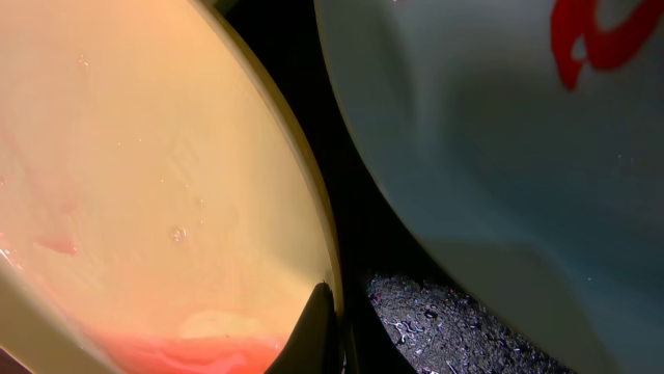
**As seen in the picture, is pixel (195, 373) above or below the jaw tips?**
Below

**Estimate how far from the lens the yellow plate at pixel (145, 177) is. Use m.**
Roughly 0.13 m

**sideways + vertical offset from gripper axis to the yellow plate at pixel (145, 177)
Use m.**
0.07 m to the left; 0.02 m up

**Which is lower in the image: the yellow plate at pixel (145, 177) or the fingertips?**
The fingertips

